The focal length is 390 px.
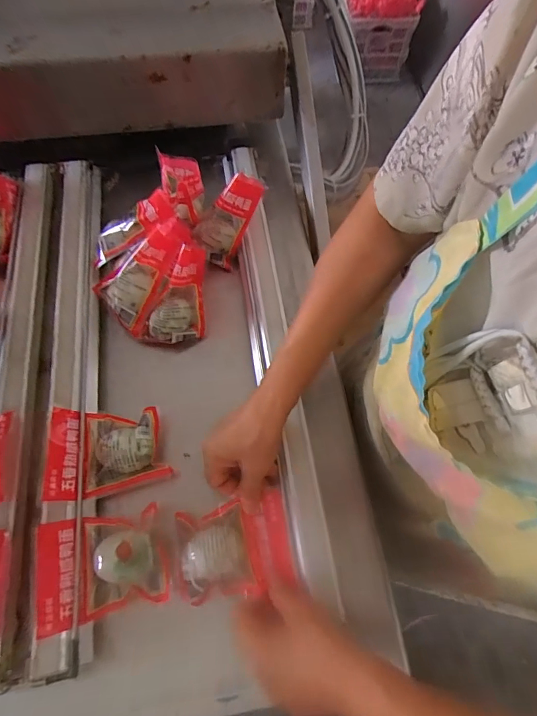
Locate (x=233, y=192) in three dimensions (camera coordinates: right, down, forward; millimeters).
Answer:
(-42, -197, 464)

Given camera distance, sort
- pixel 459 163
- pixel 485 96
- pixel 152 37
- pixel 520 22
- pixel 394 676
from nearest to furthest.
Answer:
1. pixel 520 22
2. pixel 485 96
3. pixel 459 163
4. pixel 394 676
5. pixel 152 37

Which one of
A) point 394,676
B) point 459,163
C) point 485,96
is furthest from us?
point 394,676

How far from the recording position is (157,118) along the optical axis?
542 millimetres

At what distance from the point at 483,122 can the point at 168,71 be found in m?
0.43

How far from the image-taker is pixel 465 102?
223 millimetres

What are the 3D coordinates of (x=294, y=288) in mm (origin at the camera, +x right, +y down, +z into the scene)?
(35, -93, 525)

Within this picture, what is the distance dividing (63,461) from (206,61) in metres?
0.49

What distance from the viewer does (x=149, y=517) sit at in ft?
1.27

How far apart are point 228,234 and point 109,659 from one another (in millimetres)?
469

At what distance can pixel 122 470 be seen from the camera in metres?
0.40

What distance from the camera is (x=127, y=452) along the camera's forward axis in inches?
15.21

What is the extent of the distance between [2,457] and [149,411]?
5.51 inches

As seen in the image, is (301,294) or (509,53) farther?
(301,294)

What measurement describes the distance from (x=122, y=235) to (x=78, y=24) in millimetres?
291

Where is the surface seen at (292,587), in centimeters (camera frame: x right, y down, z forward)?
(2.1, 19.9, 33.9)

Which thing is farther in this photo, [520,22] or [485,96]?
[485,96]

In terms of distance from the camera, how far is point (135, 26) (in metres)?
0.51

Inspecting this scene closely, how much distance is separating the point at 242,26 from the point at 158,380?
502mm

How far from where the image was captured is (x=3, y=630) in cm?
33.0

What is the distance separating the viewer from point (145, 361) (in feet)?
1.74

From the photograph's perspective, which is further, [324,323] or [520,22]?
[324,323]

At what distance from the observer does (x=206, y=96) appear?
52.9 centimetres
